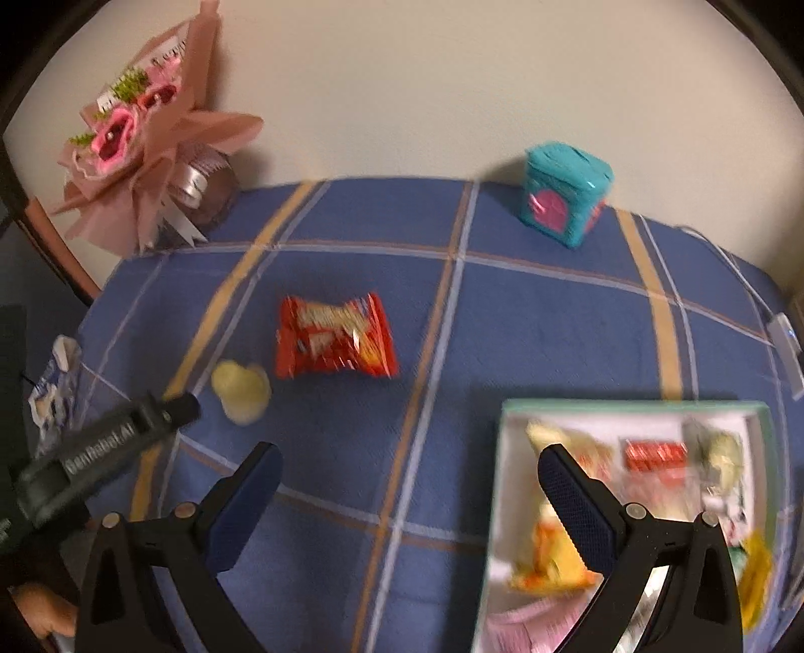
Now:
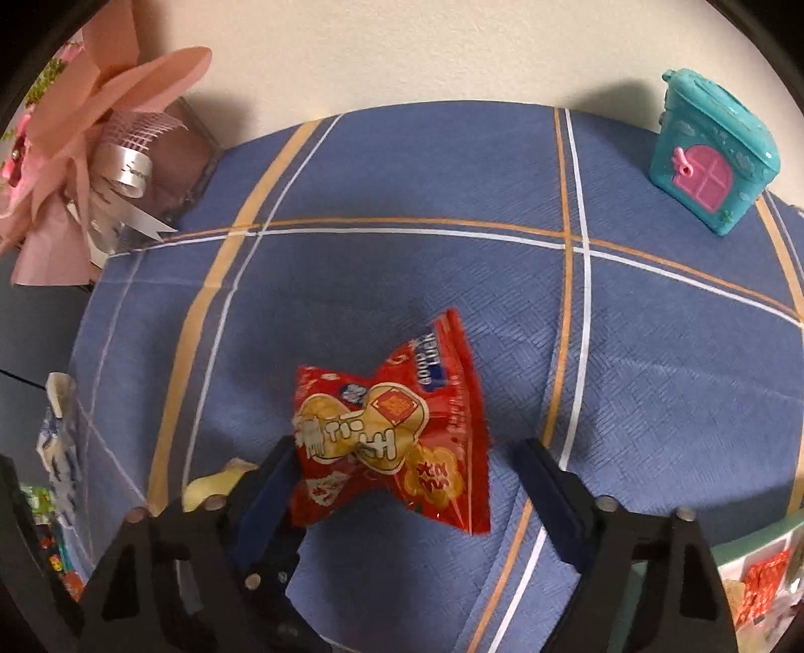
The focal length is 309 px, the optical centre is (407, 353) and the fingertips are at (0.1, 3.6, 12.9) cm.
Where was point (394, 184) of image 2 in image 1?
[359, 224]
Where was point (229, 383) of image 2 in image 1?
[244, 337]
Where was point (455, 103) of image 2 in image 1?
[402, 177]
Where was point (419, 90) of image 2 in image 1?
[381, 166]
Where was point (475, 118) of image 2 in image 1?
[413, 186]
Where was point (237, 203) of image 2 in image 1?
[257, 227]
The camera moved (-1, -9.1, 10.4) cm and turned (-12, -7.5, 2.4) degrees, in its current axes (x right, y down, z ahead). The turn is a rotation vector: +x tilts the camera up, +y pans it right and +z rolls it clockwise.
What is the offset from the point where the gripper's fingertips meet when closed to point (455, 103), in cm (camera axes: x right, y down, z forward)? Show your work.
Same point in image 1: (402, 177)
Lens distortion: too large to triangulate
Depth ≈ 18.8 cm
Right of the camera ≈ 3.9 cm
Down from the camera ≈ -20.4 cm
Offset = (right, down, depth) - fingertips = (3.9, -20.4, 18.8) - (0.1, 3.6, 12.9) = (3.8, -24.0, 5.9) cm
Between the fingers? no
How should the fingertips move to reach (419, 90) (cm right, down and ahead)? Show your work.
Same point in image 1: (381, 166)
Lens distortion: too large to triangulate
Depth ≈ 18.8 cm
Right of the camera ≈ 1.0 cm
Down from the camera ≈ -22.0 cm
Offset = (right, down, depth) - fingertips = (1.0, -22.0, 18.8) - (0.1, 3.6, 12.9) = (0.9, -25.6, 5.9) cm
Between the fingers? no
